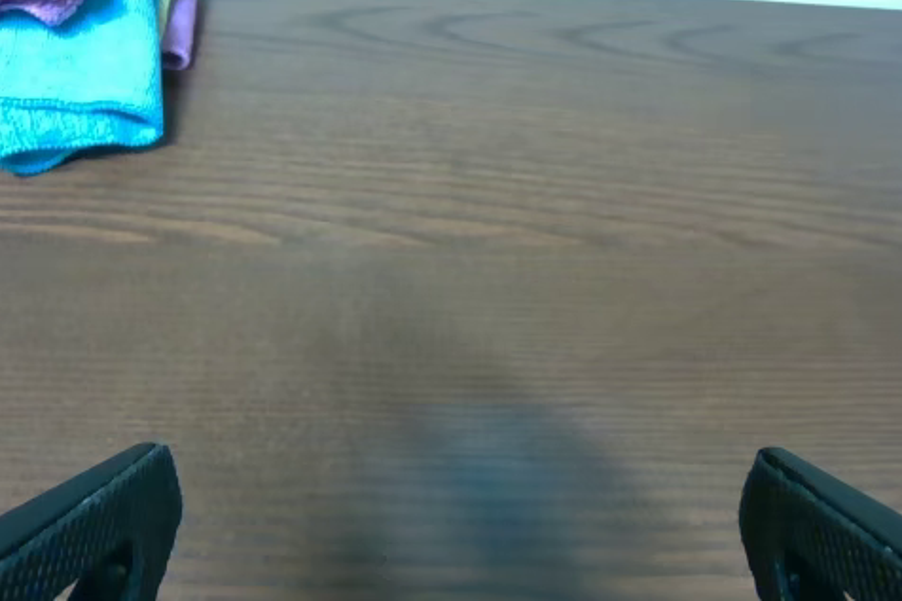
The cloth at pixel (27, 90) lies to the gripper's left.
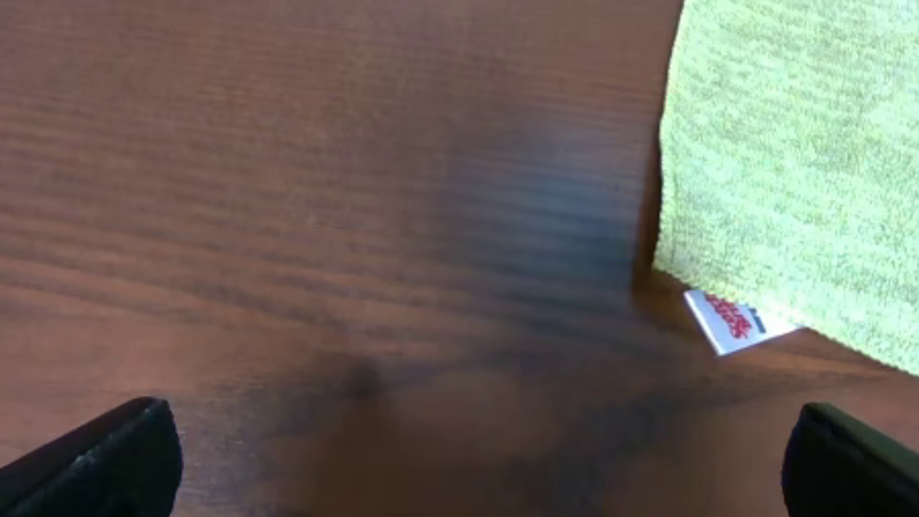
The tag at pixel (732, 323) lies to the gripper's right.
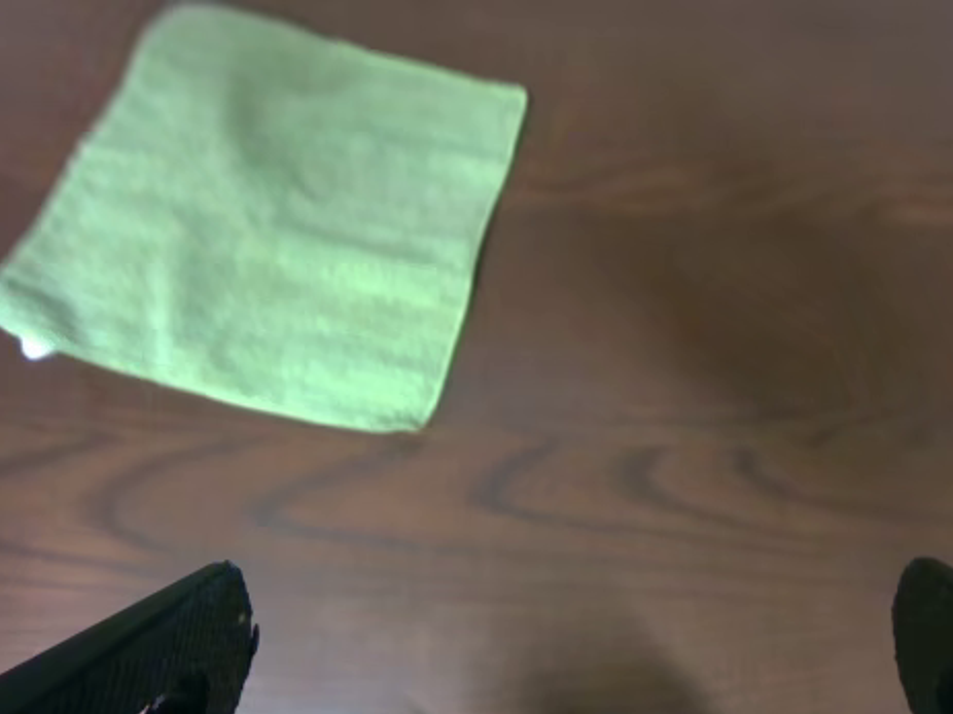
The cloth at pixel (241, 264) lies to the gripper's left.
